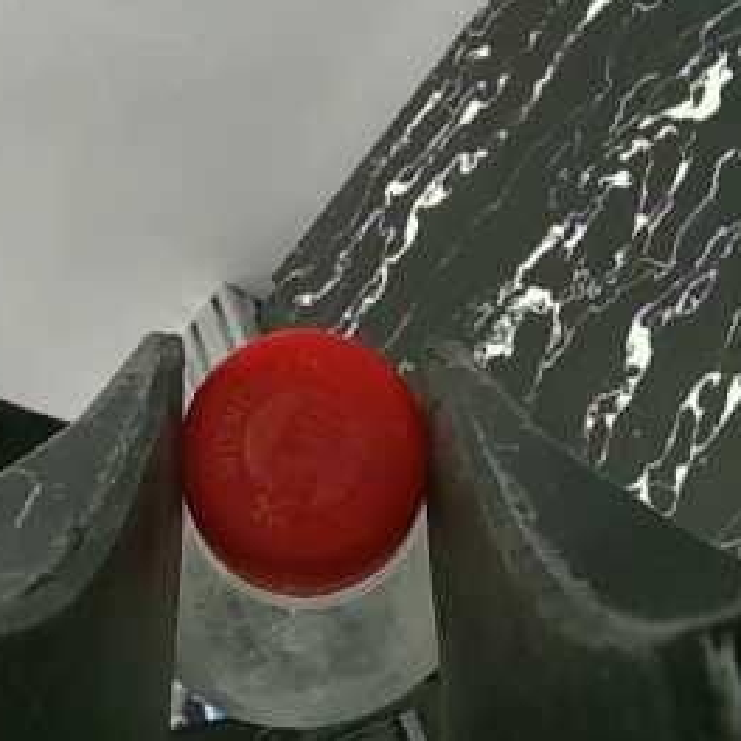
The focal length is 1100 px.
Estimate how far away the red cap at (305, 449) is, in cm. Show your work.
True span ≈ 3.1 cm
Opposite edges: (305, 332), (305, 593)
Apparent span = 593 − 332 = 261 px
Depth = focal length × true span ÷ apparent span = 1100 × 3.1 ÷ 261 = 13.1 cm
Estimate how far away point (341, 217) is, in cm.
79.9
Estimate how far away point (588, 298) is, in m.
0.569
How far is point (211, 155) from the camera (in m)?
0.827
